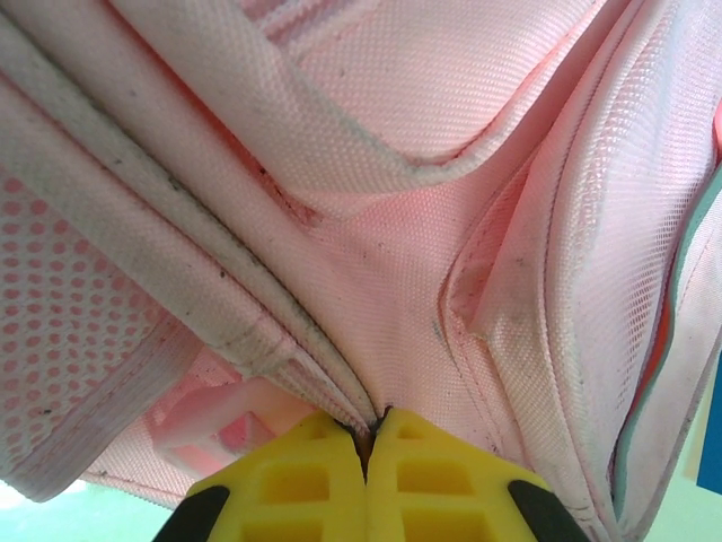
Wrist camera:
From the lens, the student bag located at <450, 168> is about 8 centimetres away.
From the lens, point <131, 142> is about 6 centimetres away.
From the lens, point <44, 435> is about 8 centimetres away.
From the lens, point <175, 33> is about 5 centimetres away.
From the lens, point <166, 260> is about 6 centimetres away.
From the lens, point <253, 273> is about 7 centimetres away.
